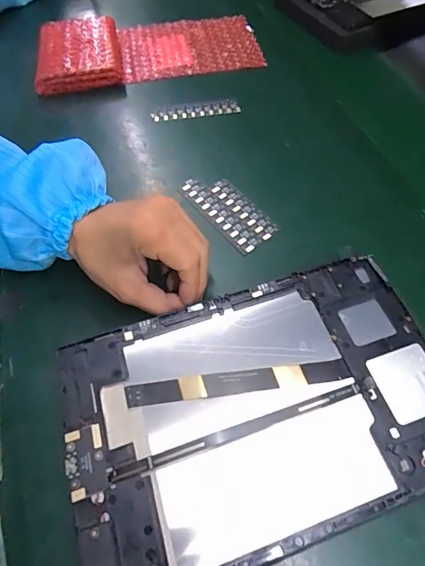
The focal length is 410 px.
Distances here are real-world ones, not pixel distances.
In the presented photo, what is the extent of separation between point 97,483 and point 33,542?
0.188ft

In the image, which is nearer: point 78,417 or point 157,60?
point 78,417

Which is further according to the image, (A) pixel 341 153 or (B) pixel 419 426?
(A) pixel 341 153

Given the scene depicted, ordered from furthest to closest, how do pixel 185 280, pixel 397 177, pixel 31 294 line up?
pixel 397 177
pixel 31 294
pixel 185 280

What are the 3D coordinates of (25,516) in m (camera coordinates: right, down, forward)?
(-0.113, 0.139, 0.264)

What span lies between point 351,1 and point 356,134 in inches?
10.79

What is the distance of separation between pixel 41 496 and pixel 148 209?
0.628ft

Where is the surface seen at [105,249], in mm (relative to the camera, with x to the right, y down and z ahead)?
(-73, -24, 278)

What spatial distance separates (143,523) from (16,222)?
0.208m

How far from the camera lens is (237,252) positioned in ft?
1.142

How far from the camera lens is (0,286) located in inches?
13.16

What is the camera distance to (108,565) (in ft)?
0.748

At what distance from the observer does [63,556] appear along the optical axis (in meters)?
0.256

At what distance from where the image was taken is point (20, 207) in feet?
0.927

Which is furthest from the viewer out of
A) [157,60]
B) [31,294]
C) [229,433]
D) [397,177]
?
[157,60]

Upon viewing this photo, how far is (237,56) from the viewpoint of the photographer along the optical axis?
46.7 cm

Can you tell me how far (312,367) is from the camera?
0.274 metres

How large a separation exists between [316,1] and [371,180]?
12.21 inches

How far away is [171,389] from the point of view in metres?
0.271

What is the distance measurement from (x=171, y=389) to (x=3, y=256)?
17.1 centimetres

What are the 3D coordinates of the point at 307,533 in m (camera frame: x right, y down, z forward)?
(0.052, 0.134, 0.235)

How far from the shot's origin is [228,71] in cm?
46.5

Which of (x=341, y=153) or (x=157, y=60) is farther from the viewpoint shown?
(x=157, y=60)
